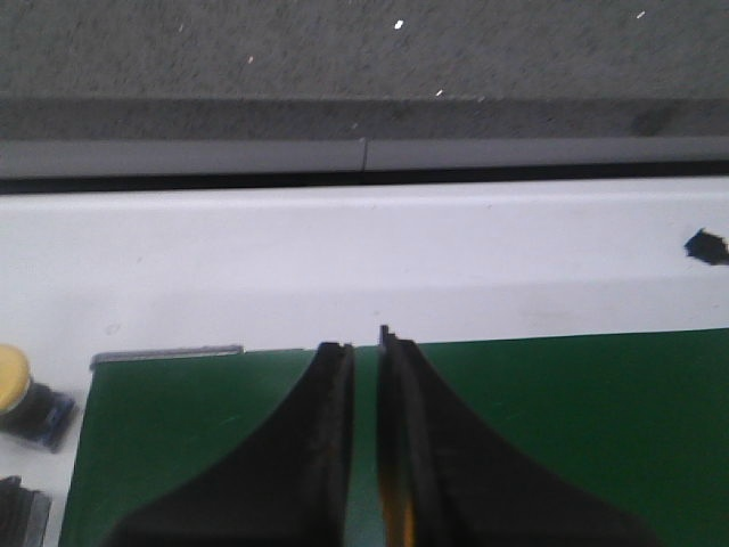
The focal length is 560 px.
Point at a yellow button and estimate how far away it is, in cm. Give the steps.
Location: (14, 361)
Edge pixels: (15, 348), (15, 403)
Size in the image = 403 − 348 = 55 px
Physical size ≈ 2.8 cm
Distance = focal length × physical size / size in the image = 560 × 2.8 / 55 = 28.5 cm
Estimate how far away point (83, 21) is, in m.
0.403
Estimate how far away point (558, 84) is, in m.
0.403
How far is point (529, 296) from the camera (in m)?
0.411
